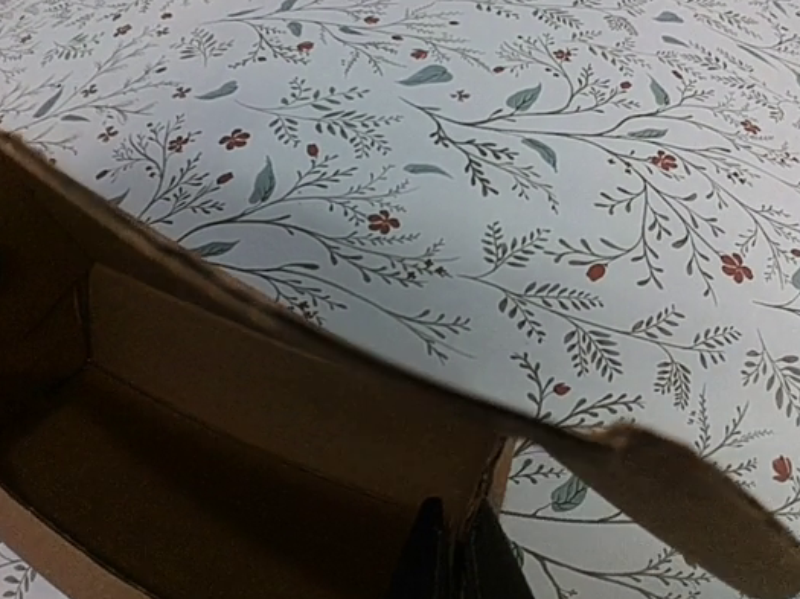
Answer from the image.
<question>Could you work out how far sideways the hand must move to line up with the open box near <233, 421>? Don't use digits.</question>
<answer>left by eight centimetres</answer>
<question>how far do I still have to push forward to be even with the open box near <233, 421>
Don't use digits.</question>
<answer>seven centimetres</answer>
